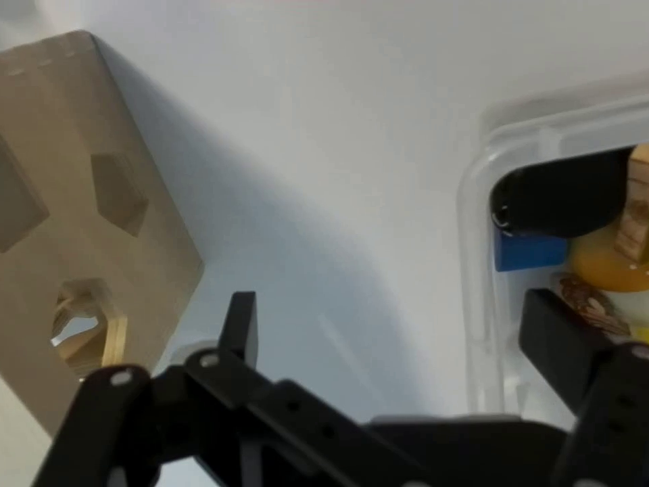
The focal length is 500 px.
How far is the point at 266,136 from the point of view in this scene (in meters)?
0.25

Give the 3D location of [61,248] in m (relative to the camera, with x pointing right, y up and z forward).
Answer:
(-0.098, -0.002, 0.181)

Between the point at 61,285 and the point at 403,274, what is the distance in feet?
0.59

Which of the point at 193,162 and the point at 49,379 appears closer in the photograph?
the point at 49,379

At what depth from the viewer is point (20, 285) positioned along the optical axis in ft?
0.52

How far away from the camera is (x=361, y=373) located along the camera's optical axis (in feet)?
1.08

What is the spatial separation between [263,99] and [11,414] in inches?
6.60

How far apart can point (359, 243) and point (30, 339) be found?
17.0cm

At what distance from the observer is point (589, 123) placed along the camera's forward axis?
0.12 metres

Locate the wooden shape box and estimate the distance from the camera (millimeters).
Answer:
(26, 270), 163 millimeters

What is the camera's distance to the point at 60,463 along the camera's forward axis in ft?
0.27

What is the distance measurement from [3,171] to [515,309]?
26.3cm

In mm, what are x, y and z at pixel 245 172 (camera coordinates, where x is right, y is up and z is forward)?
(-42, 37, 261)

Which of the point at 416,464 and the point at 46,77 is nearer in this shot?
the point at 416,464

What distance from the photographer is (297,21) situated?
0.724 ft

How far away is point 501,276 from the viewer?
28.2 cm

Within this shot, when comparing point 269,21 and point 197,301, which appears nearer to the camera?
point 269,21

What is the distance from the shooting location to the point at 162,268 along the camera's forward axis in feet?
0.81
